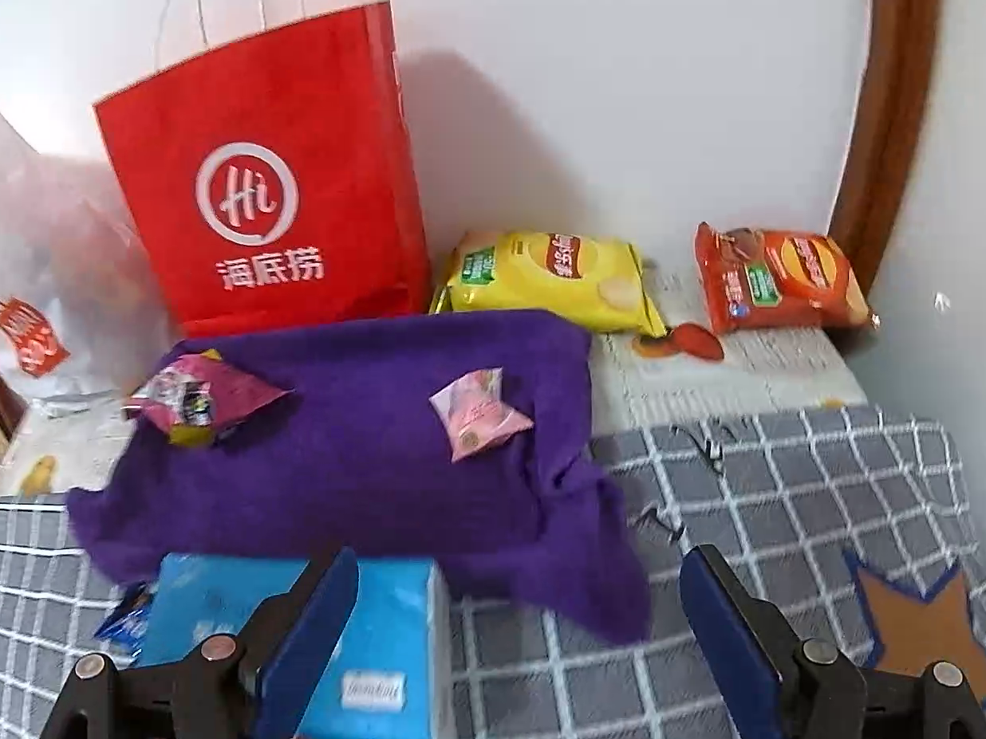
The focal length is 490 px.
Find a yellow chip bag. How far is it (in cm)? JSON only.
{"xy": [587, 281], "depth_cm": 39.3}
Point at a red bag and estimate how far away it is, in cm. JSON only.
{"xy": [263, 159], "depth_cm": 26.6}
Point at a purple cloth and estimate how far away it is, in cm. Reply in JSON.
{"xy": [348, 461], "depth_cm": 31.5}
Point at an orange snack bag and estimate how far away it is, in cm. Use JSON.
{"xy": [759, 278], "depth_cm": 39.9}
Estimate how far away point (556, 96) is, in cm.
36.4
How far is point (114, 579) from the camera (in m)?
0.230
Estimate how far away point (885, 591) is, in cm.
23.6
